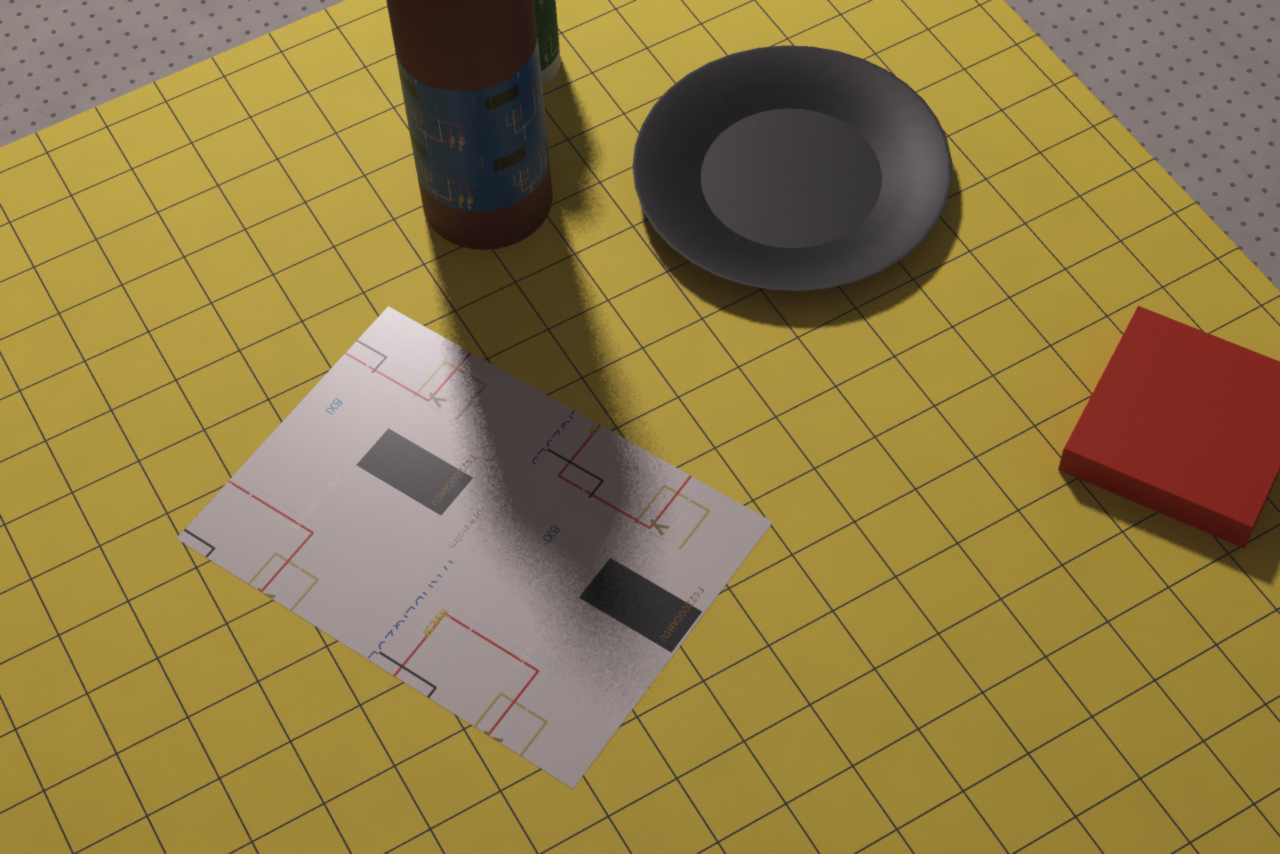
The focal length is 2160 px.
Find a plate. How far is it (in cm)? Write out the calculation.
Position in the image: (792, 168)
Endpoints: (633, 161), (951, 175)
Apparent size = √((951 − 633)² + (175 − 161)²) = 318 px
Actual size ≈ 21.2 cm
Depth = focal length × actual size ÷ apparent size = 2160 × 21.2 ÷ 318 = 144.0 cm
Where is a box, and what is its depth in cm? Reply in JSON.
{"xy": [1183, 427], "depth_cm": 131.2}
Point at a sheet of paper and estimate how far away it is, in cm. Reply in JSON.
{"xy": [478, 541], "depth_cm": 131.0}
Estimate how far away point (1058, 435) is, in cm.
134.0
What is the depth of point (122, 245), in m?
1.444
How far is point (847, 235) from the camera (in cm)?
142.5
